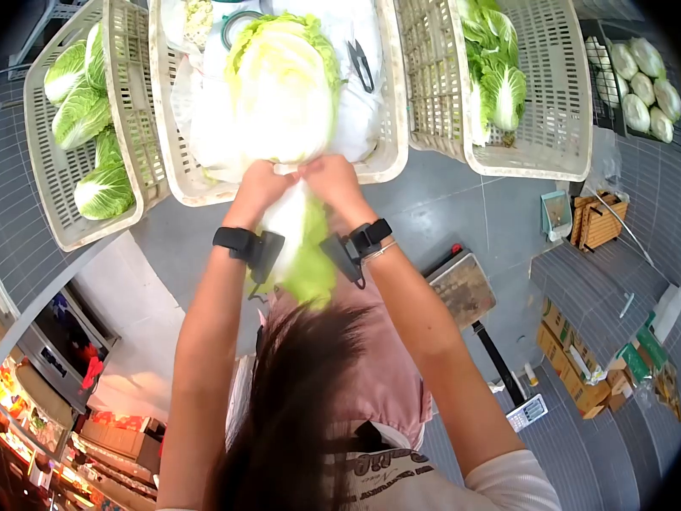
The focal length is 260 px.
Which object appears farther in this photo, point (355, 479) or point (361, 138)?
point (361, 138)

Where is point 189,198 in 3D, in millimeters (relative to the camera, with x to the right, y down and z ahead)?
(-272, -105, 410)

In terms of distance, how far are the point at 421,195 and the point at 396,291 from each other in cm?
101.3

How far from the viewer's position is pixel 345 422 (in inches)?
13.69

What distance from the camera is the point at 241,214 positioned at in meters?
0.293

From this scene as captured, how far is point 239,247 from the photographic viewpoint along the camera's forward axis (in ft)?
0.912

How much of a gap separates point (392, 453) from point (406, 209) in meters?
1.140

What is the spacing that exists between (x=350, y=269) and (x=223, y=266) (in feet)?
0.548

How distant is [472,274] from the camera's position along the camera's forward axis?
125.2 centimetres

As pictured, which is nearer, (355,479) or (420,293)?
(355,479)

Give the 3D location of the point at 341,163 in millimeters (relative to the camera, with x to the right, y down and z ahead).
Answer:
(3, -127, 349)

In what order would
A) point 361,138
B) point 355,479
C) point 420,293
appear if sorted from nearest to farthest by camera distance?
point 355,479 < point 420,293 < point 361,138

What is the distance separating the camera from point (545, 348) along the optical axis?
6.277 ft

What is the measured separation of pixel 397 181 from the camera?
1177 mm

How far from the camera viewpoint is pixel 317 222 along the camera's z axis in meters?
0.382

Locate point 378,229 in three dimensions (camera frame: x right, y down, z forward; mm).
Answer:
(46, -31, 314)

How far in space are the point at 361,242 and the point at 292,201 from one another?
13.4cm

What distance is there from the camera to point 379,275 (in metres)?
0.318

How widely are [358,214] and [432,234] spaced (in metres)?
1.085

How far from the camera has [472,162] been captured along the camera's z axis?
0.408 m

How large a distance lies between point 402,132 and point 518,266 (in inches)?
61.65

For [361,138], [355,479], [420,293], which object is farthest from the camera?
[361,138]
